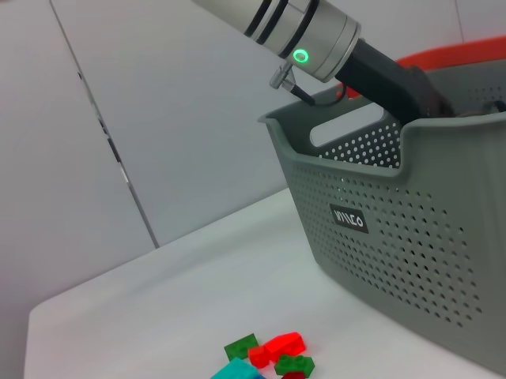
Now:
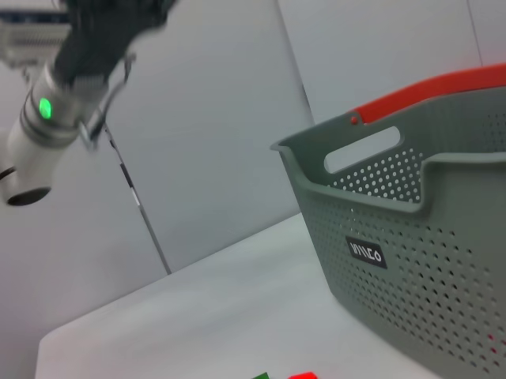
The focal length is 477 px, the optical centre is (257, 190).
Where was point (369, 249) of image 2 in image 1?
[352, 216]
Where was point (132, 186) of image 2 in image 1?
[120, 161]
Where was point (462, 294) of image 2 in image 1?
[437, 254]
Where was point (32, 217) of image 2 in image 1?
[20, 191]
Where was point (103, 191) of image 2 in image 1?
[91, 166]
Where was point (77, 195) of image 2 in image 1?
[65, 169]
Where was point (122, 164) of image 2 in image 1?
[109, 139]
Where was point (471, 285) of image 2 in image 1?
[446, 244]
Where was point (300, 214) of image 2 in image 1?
[284, 188]
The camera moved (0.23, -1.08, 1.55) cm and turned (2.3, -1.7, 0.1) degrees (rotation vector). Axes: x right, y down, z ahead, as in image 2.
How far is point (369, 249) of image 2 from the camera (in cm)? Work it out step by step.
Match in image 1: (352, 216)
Lens distortion: small
With the camera's turn undone = (352, 216) rotated by (-2.3, 1.7, -0.1) degrees = (367, 235)
Parallax in y = 235 - 249 = -14 px
Pixels from centre = 235 - 190 = 45 px
Depth = (focal length * move down - pixels from centre * move ahead) / parallax = (477 * (-1.08) - 45 * 1.55) / (-14) = (-515.16 - 69.75) / (-14) = -584.91 / (-14) = 41.8 cm
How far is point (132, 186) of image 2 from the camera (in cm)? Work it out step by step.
Match in image 1: (120, 161)
Lens distortion: small
With the camera's turn undone = (120, 161) rotated by (-2.3, 1.7, -0.1) degrees = (135, 181)
Parallax in y = 181 - 186 = -5 px, too small to triangulate
Depth ~ 85.4 cm
